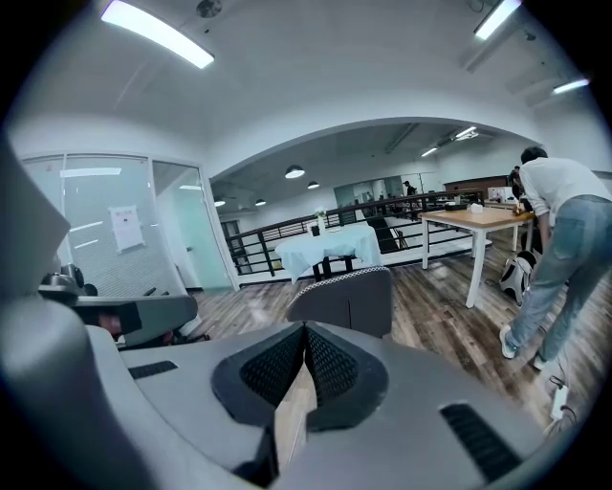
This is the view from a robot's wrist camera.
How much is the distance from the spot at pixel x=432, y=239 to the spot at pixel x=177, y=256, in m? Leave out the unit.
5.12

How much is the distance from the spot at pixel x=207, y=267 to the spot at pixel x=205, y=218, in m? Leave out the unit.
0.92

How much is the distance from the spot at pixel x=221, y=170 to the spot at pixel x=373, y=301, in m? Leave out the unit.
2.82

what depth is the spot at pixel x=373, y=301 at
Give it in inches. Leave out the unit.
17

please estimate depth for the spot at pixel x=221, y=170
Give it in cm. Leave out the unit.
209

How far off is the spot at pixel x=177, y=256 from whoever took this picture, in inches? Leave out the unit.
101

